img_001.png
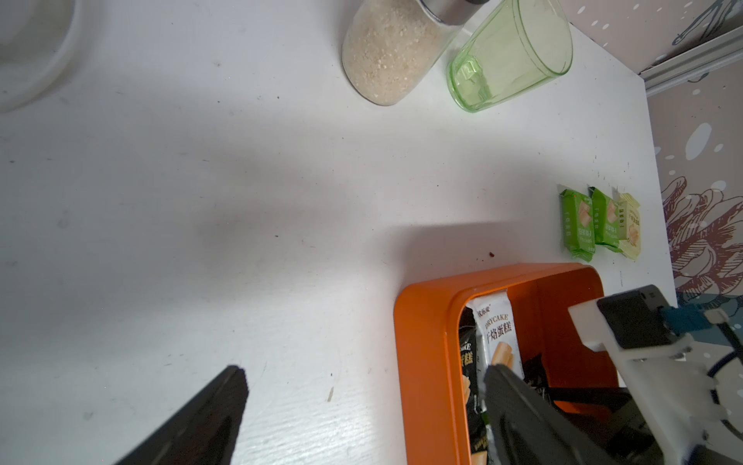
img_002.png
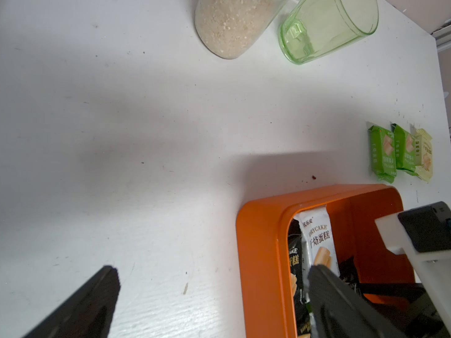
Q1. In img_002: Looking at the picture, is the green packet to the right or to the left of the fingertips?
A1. Right

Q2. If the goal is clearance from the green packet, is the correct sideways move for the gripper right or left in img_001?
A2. Left

